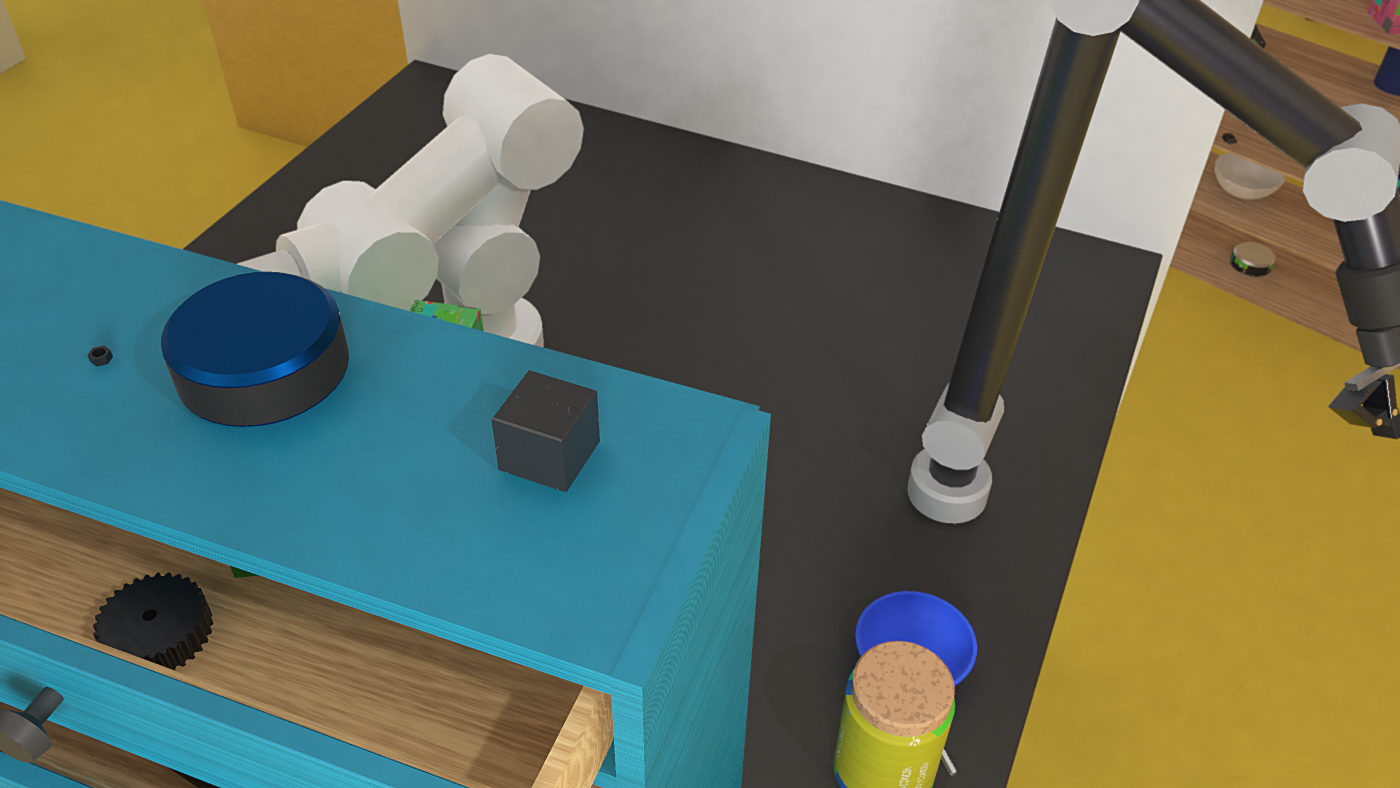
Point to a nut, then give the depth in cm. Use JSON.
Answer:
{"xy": [100, 356], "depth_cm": 63.8}

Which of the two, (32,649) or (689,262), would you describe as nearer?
(32,649)

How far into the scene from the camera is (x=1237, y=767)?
6.003 ft

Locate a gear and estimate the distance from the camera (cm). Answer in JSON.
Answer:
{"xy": [156, 620], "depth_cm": 60.6}

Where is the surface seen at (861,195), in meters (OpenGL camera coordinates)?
(0.193, 0.237, -1.494)

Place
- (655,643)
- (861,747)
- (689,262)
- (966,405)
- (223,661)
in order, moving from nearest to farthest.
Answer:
(655,643)
(223,661)
(861,747)
(966,405)
(689,262)

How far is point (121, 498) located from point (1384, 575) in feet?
6.830

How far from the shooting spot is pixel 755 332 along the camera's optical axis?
131.4 centimetres

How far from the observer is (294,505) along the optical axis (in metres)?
0.576

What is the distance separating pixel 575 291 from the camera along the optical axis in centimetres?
135.7

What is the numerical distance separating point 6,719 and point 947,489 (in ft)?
2.555

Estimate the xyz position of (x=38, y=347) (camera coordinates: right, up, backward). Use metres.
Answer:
(-0.343, 0.024, -0.649)

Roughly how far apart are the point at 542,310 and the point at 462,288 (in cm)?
19.2

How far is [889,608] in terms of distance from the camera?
3.425 ft

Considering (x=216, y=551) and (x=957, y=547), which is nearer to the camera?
(x=216, y=551)

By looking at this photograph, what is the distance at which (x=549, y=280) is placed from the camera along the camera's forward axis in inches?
53.94

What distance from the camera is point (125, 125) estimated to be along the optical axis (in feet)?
9.832

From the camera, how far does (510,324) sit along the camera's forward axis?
1.243 metres

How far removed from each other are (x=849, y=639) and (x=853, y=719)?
17.0cm
